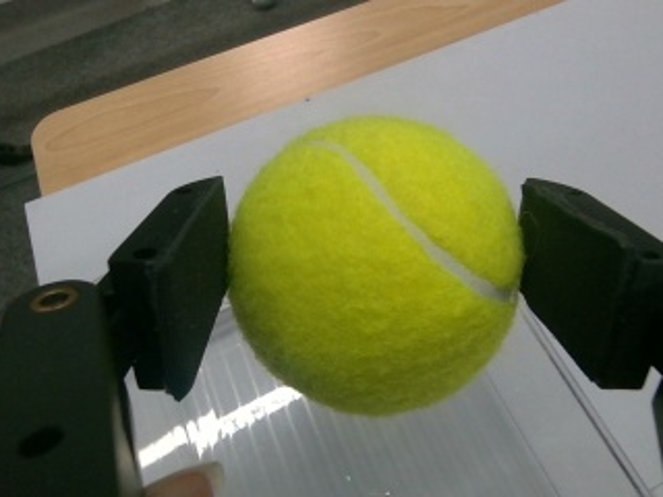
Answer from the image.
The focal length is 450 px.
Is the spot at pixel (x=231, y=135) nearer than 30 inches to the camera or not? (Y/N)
Y
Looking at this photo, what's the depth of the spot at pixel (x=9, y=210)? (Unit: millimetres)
That's 1147 millimetres.
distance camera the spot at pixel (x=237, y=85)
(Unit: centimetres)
It's roughly 36.2 centimetres from the lens.
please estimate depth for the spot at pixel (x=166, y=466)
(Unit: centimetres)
21.9 centimetres from the camera.
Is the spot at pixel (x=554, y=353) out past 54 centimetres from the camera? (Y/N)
N
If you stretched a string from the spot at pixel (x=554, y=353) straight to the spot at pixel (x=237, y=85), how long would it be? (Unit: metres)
That's roughly 0.297 metres.
